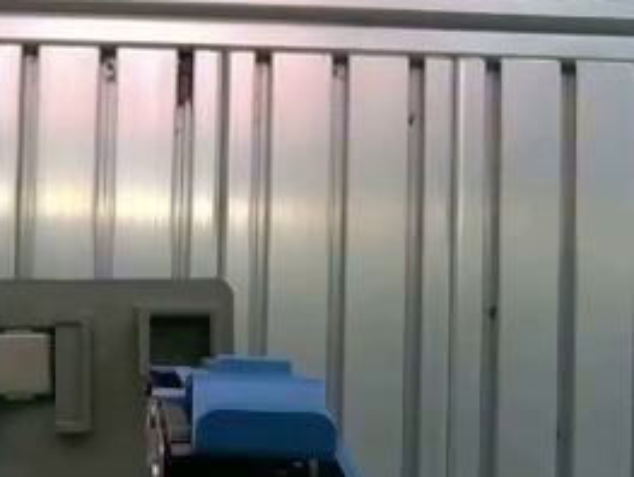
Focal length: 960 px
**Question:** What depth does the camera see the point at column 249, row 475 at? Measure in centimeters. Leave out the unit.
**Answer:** 11.5

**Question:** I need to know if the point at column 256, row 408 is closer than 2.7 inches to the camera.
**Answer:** no

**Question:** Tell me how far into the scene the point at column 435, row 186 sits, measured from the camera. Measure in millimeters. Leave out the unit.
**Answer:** 514

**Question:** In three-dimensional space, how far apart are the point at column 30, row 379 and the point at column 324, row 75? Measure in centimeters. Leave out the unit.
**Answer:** 21.6

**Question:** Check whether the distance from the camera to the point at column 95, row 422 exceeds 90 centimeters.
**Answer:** no

